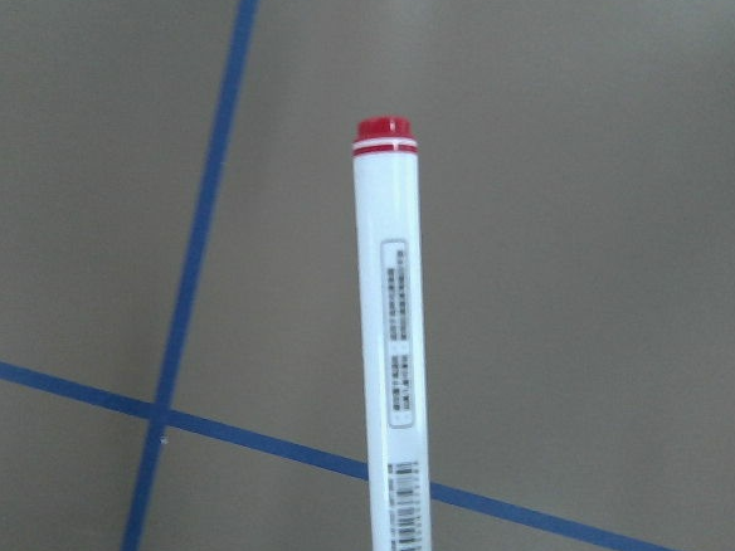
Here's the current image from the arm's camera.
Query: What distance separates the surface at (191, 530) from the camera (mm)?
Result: 355 millimeters
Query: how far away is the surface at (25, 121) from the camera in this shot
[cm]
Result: 34.9 centimeters
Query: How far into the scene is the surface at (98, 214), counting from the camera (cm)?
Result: 35.0 centimeters
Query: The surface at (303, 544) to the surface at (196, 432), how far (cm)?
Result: 9.6 centimeters
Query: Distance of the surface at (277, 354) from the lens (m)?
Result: 0.358 meters
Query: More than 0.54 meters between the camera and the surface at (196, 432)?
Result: nope
